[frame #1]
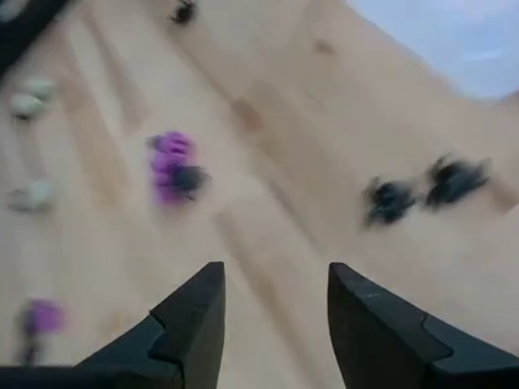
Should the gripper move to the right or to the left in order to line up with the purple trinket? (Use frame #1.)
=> Left
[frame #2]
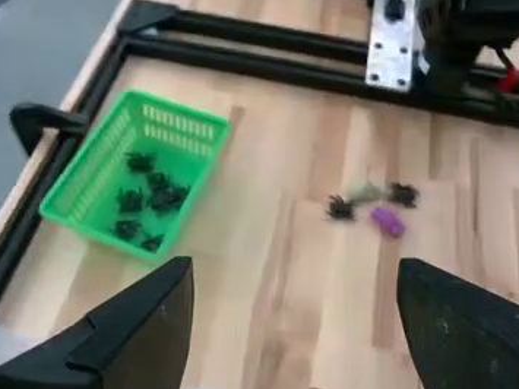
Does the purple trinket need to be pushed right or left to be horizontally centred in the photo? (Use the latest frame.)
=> Left
